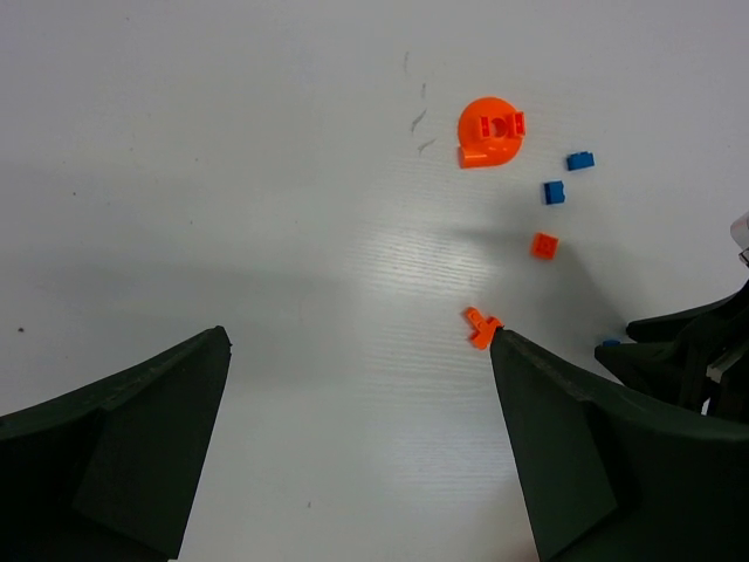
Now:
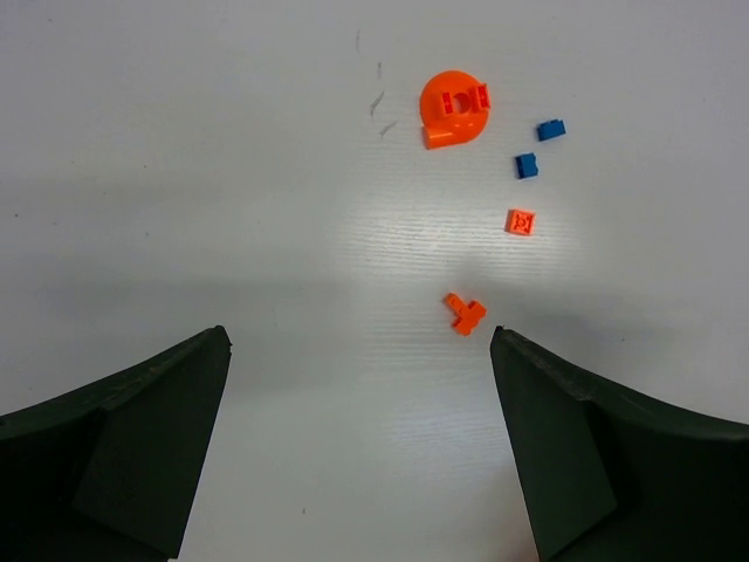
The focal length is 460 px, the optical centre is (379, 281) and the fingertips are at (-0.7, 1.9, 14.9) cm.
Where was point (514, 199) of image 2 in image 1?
[540, 223]
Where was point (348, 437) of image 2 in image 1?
[354, 437]
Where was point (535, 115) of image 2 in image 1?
[567, 146]
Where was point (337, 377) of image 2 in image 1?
[350, 377]
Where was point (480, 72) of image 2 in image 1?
[517, 101]
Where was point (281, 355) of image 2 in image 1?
[294, 351]
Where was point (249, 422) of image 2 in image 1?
[254, 414]
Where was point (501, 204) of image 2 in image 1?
[527, 227]
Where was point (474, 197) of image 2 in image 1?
[502, 217]
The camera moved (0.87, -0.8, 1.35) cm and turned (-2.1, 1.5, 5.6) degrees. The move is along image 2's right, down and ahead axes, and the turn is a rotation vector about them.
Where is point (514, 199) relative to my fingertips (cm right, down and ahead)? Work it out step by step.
Match in image 1: (540, 223)
Lens distortion: small
Without the rotation = (540, 223) rotated by (2.1, -1.5, -5.6) degrees = (520, 192)
Disparity in y = 192 - 199 = -7 px, too small to triangulate
Depth by eye ≈ 31.6 cm
Right of the camera = (x - centre x) * depth / focal length = (514 - 379) * 31.6 / 460 = 9.3 cm
Down from the camera = (y - centre y) * depth / focal length = (199 - 281) * 31.6 / 460 = -5.6 cm
Offset = (right, down, depth) - fingertips = (9.3, -5.6, 31.6) - (-0.7, 1.9, 14.9) = (10.0, -7.5, 16.7) cm
Between the fingers? no
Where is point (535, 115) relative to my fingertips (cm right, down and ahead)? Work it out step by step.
Match in image 1: (567, 146)
Lens distortion: small
Without the rotation = (567, 146) rotated by (2.1, -1.5, -5.6) degrees = (540, 112)
Disparity in x = 540 - 535 = 5 px, too small to triangulate
Depth by eye ≈ 31.3 cm
Right of the camera = (x - centre x) * depth / focal length = (535 - 379) * 31.3 / 460 = 10.6 cm
Down from the camera = (y - centre y) * depth / focal length = (115 - 281) * 31.3 / 460 = -11.3 cm
Offset = (right, down, depth) - fingertips = (10.6, -11.3, 31.3) - (-0.7, 1.9, 14.9) = (11.3, -13.2, 16.4) cm
Between the fingers? no
